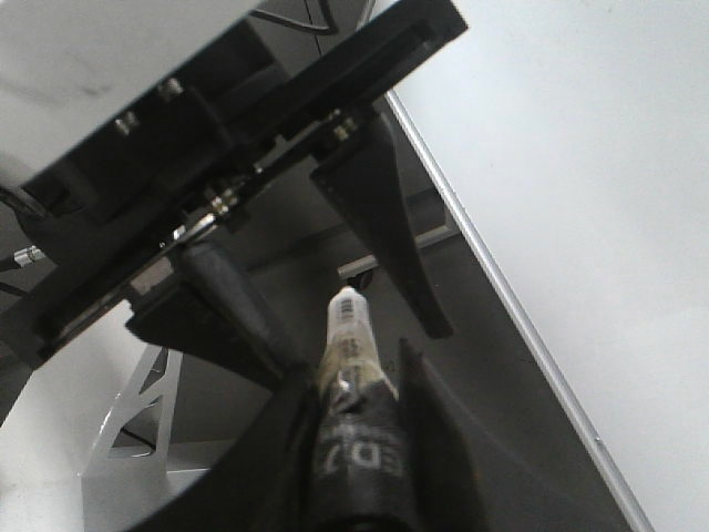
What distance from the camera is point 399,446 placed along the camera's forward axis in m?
0.079

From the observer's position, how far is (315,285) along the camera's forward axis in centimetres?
135.1

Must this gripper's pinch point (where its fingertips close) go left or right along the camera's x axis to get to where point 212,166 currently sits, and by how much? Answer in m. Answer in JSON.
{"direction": "left", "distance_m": 0.039}

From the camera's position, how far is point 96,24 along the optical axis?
7.6cm

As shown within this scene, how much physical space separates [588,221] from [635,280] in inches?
2.30

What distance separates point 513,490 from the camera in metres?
0.066

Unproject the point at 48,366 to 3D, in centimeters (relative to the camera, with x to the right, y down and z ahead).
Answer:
(-27.4, 10.2, 49.9)

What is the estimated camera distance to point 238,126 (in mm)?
145

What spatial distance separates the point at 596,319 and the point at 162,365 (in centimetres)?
39.2

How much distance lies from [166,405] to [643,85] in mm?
500

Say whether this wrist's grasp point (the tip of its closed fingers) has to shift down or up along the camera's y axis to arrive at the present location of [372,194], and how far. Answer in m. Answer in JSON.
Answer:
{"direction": "up", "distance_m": 0.049}

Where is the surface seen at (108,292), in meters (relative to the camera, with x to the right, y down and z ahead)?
(-0.069, 0.011, 0.157)

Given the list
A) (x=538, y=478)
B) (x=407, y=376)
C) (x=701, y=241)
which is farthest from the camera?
(x=701, y=241)

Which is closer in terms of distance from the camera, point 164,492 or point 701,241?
point 701,241

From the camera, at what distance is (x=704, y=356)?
0.352 meters

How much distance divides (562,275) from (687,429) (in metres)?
0.141

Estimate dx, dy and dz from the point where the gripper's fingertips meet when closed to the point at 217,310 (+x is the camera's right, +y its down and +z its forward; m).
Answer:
(-0.044, -0.014, 0.050)

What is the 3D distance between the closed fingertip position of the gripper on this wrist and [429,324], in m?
0.069

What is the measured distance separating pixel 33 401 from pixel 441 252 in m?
0.978

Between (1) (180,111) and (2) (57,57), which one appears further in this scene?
(1) (180,111)

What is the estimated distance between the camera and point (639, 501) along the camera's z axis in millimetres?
396

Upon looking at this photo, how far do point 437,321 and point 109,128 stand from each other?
0.113 metres

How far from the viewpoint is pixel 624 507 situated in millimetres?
399

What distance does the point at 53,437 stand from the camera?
491 mm

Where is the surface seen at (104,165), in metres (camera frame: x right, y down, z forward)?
(-0.063, -0.022, 0.141)

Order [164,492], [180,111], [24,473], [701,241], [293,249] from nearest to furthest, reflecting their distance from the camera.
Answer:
[180,111], [701,241], [24,473], [164,492], [293,249]
